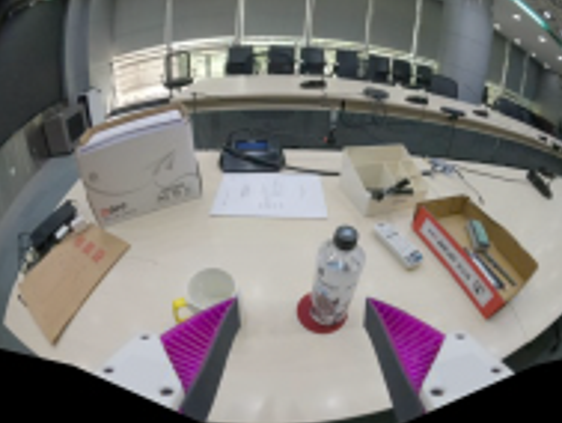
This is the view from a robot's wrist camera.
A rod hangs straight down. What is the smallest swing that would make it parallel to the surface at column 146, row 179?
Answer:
About 2 degrees.
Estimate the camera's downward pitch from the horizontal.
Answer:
About 38 degrees.
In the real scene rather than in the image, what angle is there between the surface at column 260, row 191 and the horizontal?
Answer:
About 1 degree.
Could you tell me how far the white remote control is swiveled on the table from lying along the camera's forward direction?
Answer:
About 22 degrees.
